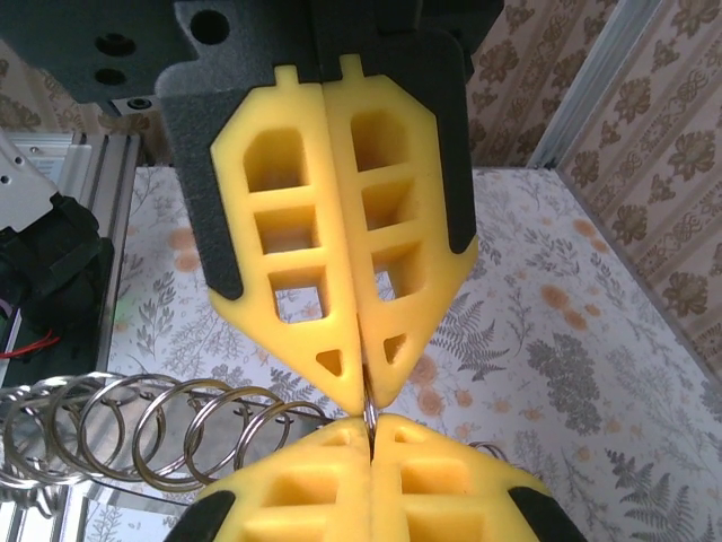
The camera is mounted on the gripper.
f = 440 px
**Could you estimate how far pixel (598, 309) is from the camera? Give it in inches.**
23.8 inches, roughly.

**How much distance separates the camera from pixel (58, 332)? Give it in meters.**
0.427 meters or so.

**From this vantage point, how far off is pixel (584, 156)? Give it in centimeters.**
Around 80.2 centimeters.

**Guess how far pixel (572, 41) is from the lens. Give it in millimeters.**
About 697 millimeters.

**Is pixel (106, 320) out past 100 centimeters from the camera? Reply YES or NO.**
NO

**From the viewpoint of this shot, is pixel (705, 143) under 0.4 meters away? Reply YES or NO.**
NO

